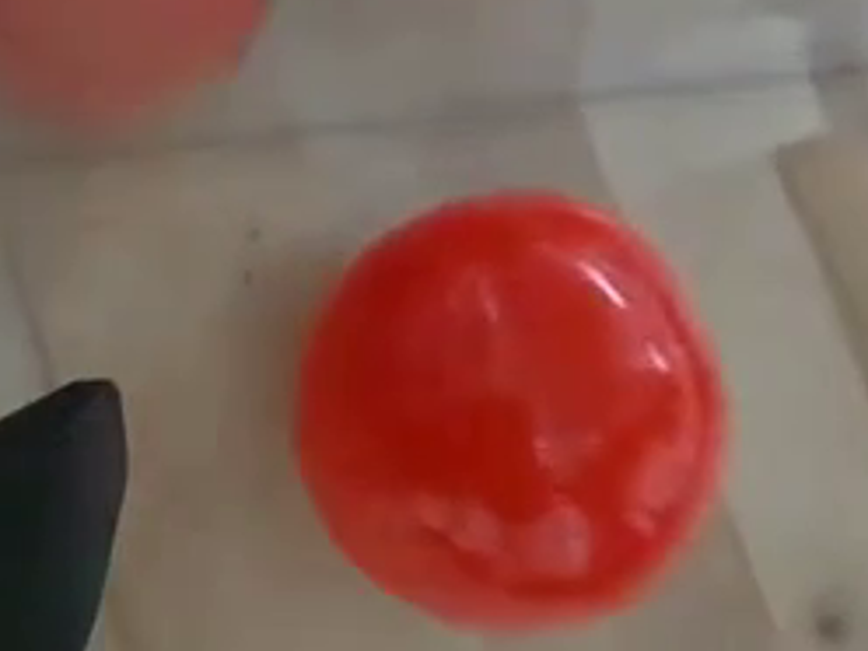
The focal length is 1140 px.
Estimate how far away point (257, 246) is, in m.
0.164
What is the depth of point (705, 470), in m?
0.140
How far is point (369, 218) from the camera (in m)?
0.169
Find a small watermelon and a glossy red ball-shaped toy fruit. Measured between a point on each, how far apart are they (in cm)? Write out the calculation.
Small watermelon: pixel (78, 12), depth ~ 12.6 cm
Glossy red ball-shaped toy fruit: pixel (516, 407), depth ~ 13.0 cm
Difference across the image ~ 6.6 cm
Depth difference = 13.0 - 12.6 = 0.4 cm
Total distance = sqrt(difference across the image**2 + depth difference**2) = sqrt(6.6**2 + 0.4**2) = 6.6 cm
